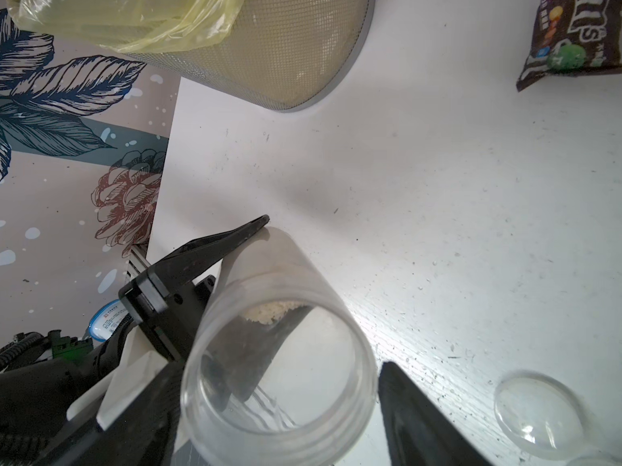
**In gripper coordinates, how is the yellow bag at <125, 16> offset from the fingertips?
A) 98 mm to the right, 119 mm down, 140 mm forward B) 98 mm to the left, 119 mm down, 140 mm forward C) 98 mm to the right, 119 mm up, 140 mm forward D) 98 mm to the left, 119 mm up, 140 mm forward**
D) 98 mm to the left, 119 mm up, 140 mm forward

